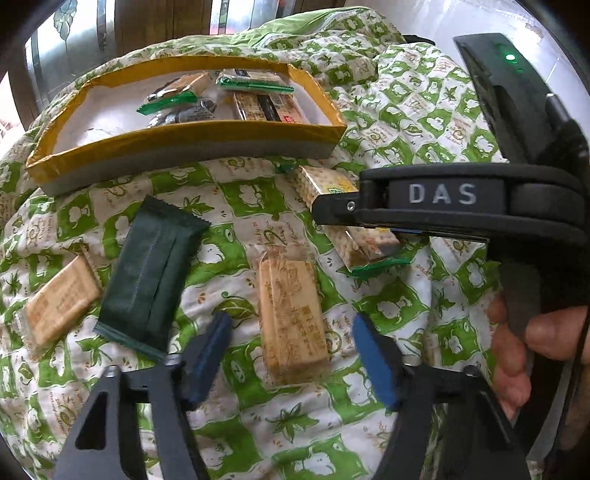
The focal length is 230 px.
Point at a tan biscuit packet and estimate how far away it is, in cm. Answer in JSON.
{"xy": [291, 321], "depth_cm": 12.3}
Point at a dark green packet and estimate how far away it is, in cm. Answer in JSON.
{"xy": [148, 281], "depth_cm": 10.9}
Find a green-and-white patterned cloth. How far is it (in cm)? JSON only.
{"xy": [229, 207], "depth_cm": 14.9}
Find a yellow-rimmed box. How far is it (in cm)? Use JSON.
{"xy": [184, 139], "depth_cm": 13.1}
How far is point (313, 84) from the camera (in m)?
0.20
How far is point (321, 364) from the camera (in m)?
0.12
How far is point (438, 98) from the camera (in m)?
0.19
